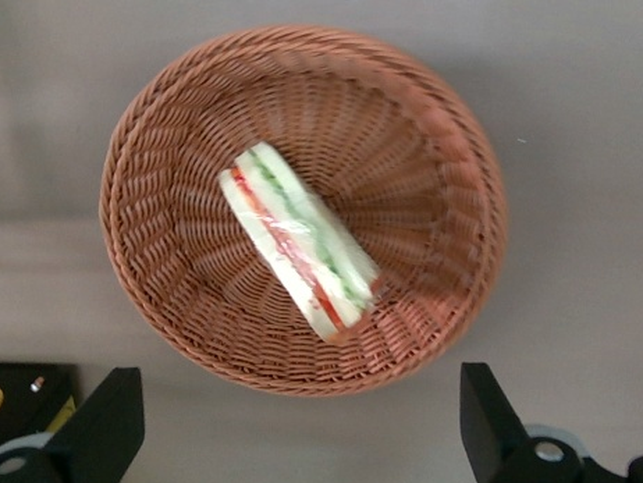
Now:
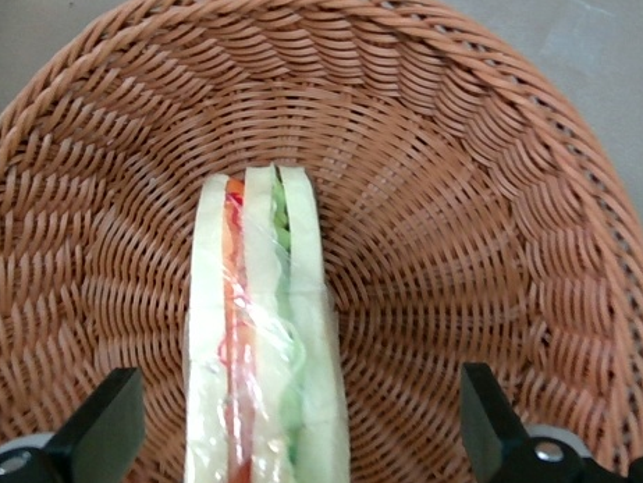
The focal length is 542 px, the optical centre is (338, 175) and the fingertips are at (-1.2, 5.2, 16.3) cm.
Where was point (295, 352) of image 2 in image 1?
[310, 230]
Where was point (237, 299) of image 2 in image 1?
[271, 224]
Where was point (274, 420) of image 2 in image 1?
[316, 261]
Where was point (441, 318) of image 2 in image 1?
[388, 194]
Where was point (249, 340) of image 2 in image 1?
[288, 237]
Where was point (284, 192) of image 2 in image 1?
[260, 160]
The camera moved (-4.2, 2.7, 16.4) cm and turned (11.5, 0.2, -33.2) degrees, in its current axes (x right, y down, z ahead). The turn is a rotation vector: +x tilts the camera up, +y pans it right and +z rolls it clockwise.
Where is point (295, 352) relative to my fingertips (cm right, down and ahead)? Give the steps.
In image 1: (310, 230)
Lens distortion: small
Corrected for the turn = (310, 230) rotated by (-11.5, -0.2, 33.2) degrees = (249, 311)
Parallax in x = 249 - 295 = -46 px
Pixels from centre = 249 - 338 = -89 px
Depth = (focal length · move right - pixels from centre · move ahead) / parallax = (542 · (-4.2) - (-89) · 16.4) / (-46) = (-2276.4 - (-1459.6)) / (-46) = -816.8 / (-46) = 17.8 cm
Right of the camera = (x - centre x) · depth / focal length = (295 - 338) · 17.8 / 542 = -1.4 cm
Down from the camera = (y - centre y) · depth / focal length = (352 - 175) · 17.8 / 542 = 5.8 cm
From the fingertips = (right, down, depth) - fingertips = (-1.4, 5.8, 17.8) - (-1.2, 5.2, 16.3) = (-0.2, 0.6, 1.5) cm
Between the fingers? maybe
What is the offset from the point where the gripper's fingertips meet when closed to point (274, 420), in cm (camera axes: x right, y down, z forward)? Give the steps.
In image 1: (316, 261)
Lens distortion: small
Corrected for the turn = (316, 261) rotated by (-11.5, -0.2, 33.2) degrees = (236, 343)
Parallax in y = 343 - 420 = -77 px
Pixels from centre = 343 - 175 = 168 px
Depth = (focal length · move down - pixels from centre · move ahead) / parallax = (542 · 2.7 - 168 · 16.4) / (-77) = (1463.4 - 2755.2) / (-77) = -1291.8 / (-77) = 16.8 cm
Right of the camera = (x - centre x) · depth / focal length = (274 - 338) · 16.8 / 542 = -2.0 cm
Down from the camera = (y - centre y) · depth / focal length = (420 - 175) · 16.8 / 542 = 7.6 cm
From the fingertips = (right, down, depth) - fingertips = (-2.0, 7.6, 16.8) - (-1.2, 5.2, 16.3) = (-0.8, 2.4, 0.5) cm
Between the fingers? no
